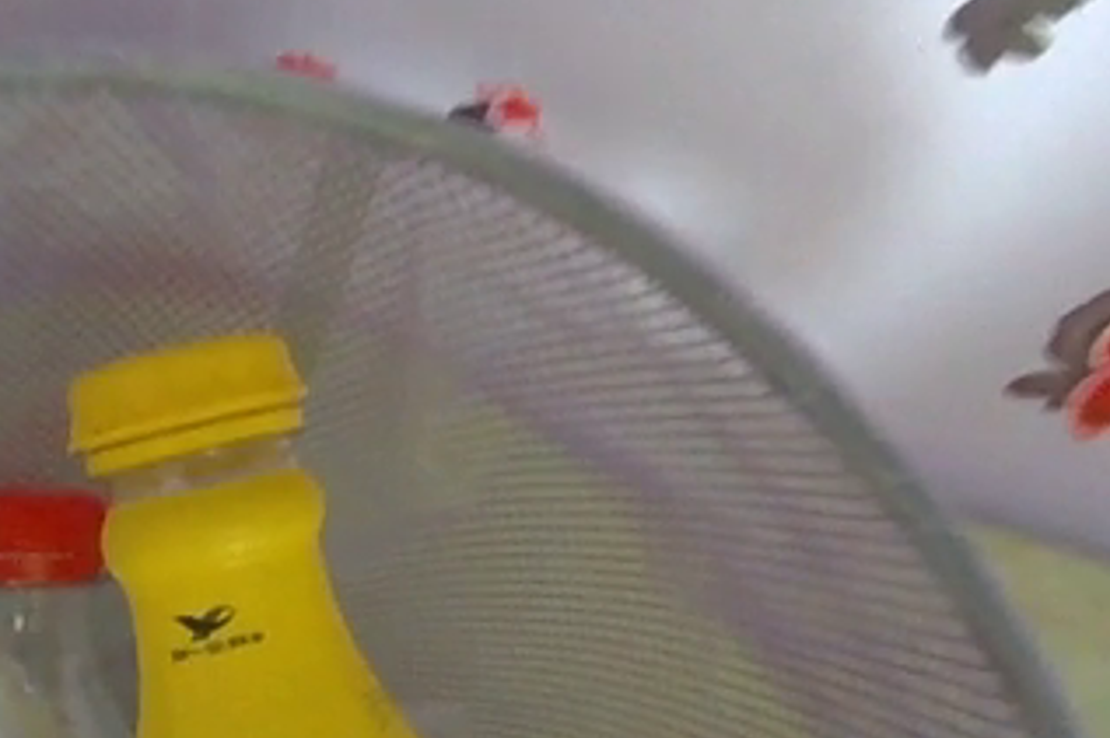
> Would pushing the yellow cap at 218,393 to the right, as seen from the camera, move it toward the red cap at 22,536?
no
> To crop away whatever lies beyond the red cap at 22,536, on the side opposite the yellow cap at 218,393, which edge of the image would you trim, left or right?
left
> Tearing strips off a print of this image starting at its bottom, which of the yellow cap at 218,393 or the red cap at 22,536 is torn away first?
the red cap
